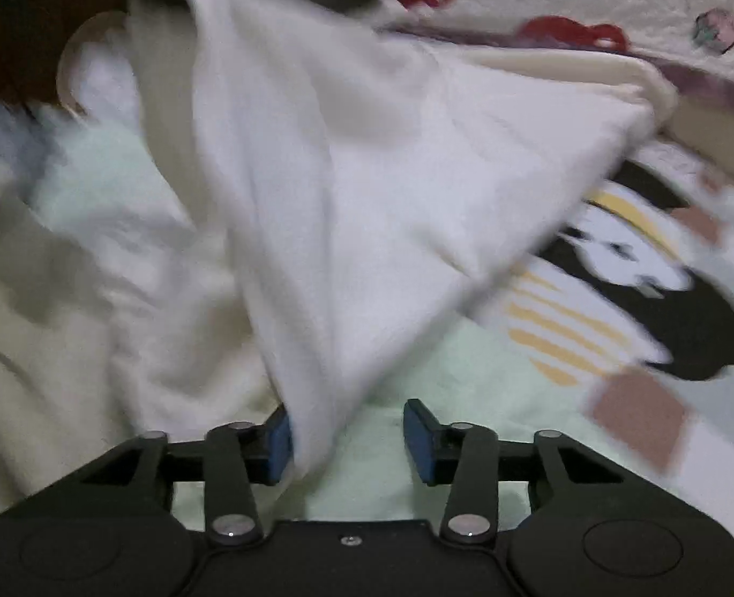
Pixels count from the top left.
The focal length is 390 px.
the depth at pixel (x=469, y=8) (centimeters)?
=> around 53.6 cm
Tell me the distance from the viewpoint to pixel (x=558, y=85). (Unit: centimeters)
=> around 39.0 cm
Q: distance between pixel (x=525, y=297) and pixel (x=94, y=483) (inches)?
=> around 9.7 in
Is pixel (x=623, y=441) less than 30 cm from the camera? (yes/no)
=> yes
